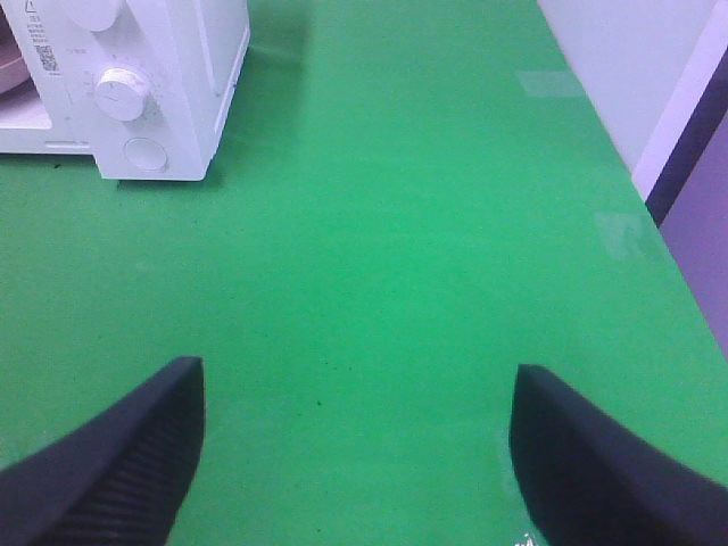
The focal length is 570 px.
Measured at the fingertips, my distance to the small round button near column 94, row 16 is 14.8 inches.
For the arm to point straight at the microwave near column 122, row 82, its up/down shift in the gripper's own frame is 1.5 inches up.
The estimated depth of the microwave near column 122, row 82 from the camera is 16.8 inches.
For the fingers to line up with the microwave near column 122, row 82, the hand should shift 6.8 inches left.
